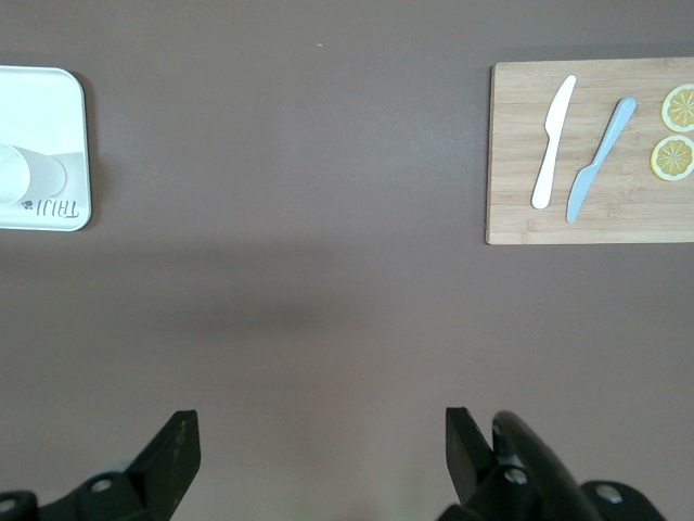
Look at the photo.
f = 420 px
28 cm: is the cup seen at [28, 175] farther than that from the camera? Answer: Yep.
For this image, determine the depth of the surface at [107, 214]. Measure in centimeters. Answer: ~60.1 cm.
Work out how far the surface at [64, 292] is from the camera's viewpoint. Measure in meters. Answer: ~0.623 m.
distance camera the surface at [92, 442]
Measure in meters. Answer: ~0.664 m.
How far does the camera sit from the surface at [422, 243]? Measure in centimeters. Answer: ~59.8 cm.
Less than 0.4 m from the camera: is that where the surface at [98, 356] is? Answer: Nope.
